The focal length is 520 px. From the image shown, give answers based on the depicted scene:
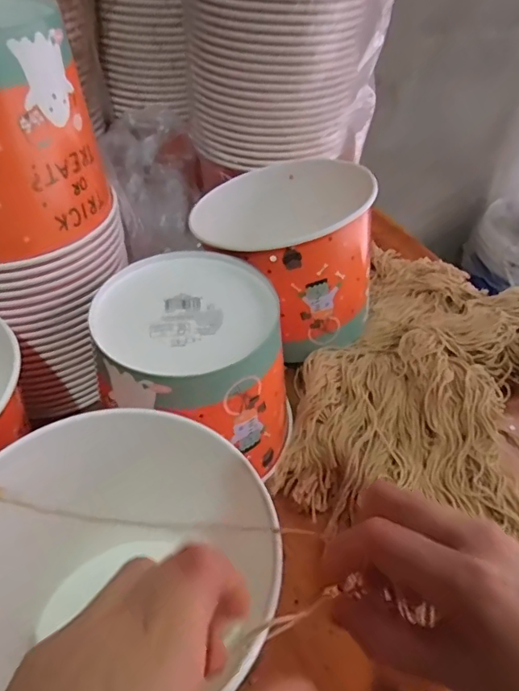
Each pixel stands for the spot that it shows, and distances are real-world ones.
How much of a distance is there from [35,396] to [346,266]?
0.911 ft

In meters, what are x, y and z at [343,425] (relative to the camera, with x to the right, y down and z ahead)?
(0.068, 0.065, 0.421)

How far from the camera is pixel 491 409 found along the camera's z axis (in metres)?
0.426

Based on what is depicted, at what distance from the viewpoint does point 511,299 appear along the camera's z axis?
529 mm

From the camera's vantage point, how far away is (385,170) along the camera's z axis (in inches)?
58.46

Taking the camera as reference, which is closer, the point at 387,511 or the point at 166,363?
the point at 387,511

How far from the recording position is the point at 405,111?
1369 millimetres

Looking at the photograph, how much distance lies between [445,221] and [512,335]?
116.5 cm

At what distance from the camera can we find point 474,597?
0.207 meters

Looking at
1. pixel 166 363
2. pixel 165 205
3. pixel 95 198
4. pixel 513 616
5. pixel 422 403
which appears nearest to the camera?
pixel 513 616

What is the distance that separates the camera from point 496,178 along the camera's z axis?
4.837ft

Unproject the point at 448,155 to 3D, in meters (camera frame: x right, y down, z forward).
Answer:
(0.527, -0.531, 1.451)

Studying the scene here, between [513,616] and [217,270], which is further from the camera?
[217,270]

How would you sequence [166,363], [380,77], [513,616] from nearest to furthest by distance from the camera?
[513,616] < [166,363] < [380,77]

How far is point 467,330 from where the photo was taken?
480 mm

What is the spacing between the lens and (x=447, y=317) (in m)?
0.496

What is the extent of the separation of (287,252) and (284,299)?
0.148 ft

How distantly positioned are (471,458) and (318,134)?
1.084 feet

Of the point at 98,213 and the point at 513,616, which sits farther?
the point at 98,213

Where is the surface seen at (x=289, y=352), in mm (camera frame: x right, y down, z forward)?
(29, 6, 491)

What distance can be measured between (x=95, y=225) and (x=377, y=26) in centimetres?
31.2

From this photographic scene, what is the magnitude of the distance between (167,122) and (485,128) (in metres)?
1.128

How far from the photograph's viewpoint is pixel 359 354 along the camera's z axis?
18.75 inches
